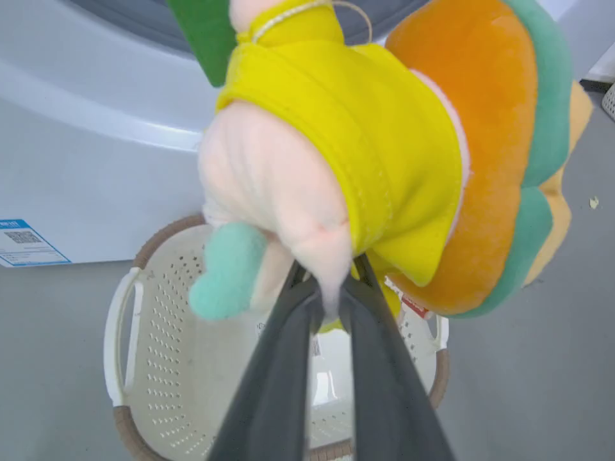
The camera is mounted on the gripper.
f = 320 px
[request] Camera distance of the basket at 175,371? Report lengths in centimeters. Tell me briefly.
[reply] Estimated at 38.5cm.
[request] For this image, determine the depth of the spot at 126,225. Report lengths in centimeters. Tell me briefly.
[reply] Depth: 37.4cm.
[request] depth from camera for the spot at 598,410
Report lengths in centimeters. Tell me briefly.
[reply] 43.1cm from the camera.
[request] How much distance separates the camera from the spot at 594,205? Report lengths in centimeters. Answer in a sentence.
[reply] That's 67.3cm.
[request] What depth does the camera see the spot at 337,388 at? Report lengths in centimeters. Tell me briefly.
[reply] 40.7cm.
